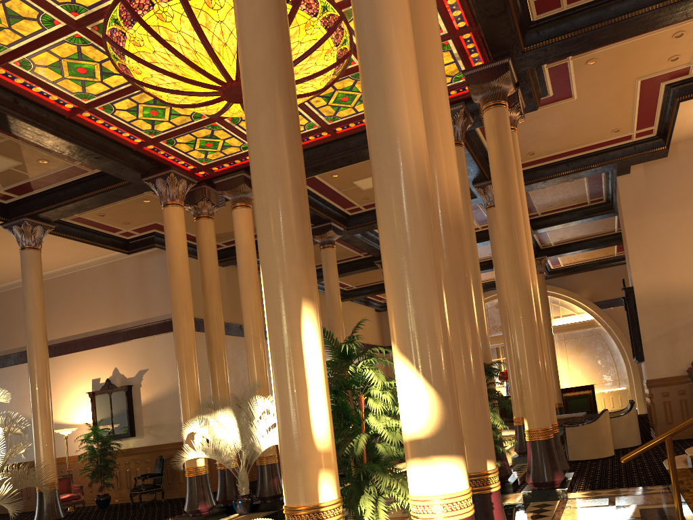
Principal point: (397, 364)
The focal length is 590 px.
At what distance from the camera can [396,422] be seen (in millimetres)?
4233

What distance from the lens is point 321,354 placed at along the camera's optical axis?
3.68m

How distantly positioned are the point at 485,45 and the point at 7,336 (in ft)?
49.5

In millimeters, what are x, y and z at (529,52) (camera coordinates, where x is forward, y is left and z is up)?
(7858, -1768, 4170)

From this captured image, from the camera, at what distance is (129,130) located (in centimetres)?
894

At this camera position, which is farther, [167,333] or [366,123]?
[167,333]

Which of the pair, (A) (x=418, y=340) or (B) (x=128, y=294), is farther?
(B) (x=128, y=294)

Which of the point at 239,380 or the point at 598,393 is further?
the point at 598,393

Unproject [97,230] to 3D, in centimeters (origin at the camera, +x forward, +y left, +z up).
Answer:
(1296, 655, 296)

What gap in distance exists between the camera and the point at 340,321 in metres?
13.6

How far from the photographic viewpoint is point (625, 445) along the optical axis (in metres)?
12.0

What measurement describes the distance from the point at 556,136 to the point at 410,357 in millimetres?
9575

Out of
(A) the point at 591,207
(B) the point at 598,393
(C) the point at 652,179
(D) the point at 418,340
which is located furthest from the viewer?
(B) the point at 598,393

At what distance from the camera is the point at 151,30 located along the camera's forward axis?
6422mm

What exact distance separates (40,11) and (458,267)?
5.78m

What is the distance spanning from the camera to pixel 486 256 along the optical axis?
2012cm

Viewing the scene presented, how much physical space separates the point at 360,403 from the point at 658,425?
10.3 m

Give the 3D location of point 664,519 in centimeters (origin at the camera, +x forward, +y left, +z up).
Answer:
(578, -269, -152)

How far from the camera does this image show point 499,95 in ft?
26.4

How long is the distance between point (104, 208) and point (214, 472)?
21.6 ft

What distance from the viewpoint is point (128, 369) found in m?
14.8

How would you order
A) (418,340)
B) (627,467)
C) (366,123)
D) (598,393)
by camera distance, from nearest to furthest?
(418,340), (366,123), (627,467), (598,393)

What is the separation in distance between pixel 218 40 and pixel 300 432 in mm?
5209
